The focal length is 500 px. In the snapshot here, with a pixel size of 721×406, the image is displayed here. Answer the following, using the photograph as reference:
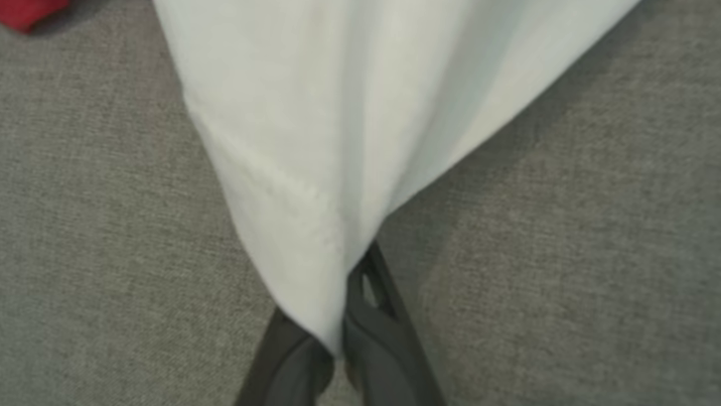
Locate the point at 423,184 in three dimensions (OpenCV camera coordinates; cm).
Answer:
(1.3, -0.4, 10.4)

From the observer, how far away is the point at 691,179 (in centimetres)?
9.9

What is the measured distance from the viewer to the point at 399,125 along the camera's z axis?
9.6cm

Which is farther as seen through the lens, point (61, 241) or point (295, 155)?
point (61, 241)

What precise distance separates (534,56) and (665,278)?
0.165ft

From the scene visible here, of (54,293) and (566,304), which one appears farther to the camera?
(54,293)

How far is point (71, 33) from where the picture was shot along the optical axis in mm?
155

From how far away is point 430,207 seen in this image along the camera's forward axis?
11.2 cm

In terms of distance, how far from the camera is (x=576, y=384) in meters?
0.098

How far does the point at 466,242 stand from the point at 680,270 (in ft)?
0.128

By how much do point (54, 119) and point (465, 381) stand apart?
143 mm

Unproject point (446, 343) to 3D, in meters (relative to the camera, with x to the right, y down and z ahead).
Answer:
(0.018, 0.029, 0.106)

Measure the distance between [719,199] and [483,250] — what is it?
4.4cm

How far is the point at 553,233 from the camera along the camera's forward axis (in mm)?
104

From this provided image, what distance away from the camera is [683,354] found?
0.094 m

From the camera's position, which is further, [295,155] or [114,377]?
[114,377]

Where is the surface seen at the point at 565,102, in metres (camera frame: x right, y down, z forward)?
(0.043, -0.022, 0.109)

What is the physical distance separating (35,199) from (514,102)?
14.1 centimetres

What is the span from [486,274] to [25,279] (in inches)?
5.32

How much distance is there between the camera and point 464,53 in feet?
0.333

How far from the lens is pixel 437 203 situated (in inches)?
4.41
